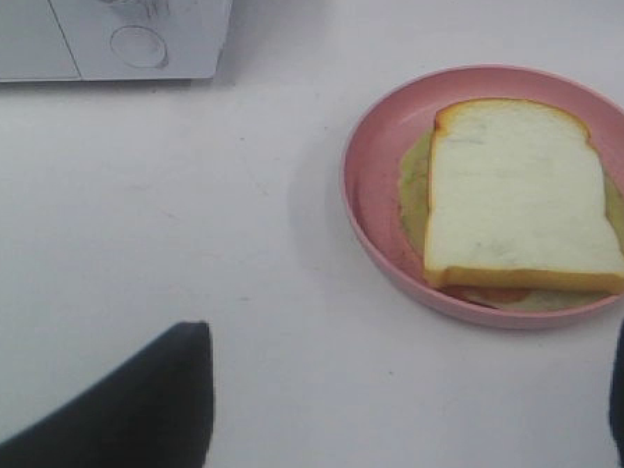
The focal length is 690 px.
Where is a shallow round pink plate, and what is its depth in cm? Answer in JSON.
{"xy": [393, 124], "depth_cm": 48.5}
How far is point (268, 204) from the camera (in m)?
0.454
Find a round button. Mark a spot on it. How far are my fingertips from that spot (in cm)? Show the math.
Where the fingertips would meet: pixel (414, 370), depth ≈ 12.0 cm
Round button: pixel (139, 48), depth ≈ 48.0 cm
Forward = object depth − fingertip depth = 48.0 − 12.0 = 36.0 cm
Right of the fingertips ≈ -18.8 cm
Down from the fingertips ≈ -12.8 cm
Total distance = √(forward² + right² + down²) = √(36.0² + (-18.8)² + (-12.8)²) = 42.6 cm
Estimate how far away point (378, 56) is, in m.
0.558
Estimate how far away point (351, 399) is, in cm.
37.0
